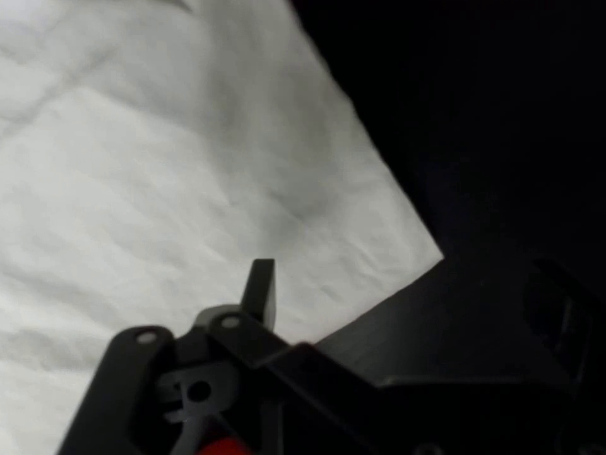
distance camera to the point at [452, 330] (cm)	20.3
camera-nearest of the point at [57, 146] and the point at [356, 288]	point at [57, 146]
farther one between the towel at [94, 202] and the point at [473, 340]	point at [473, 340]
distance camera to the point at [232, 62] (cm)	15.5
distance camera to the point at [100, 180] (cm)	17.0
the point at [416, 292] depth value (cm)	19.4
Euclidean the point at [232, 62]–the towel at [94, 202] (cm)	7.3
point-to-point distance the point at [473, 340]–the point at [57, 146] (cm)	18.5
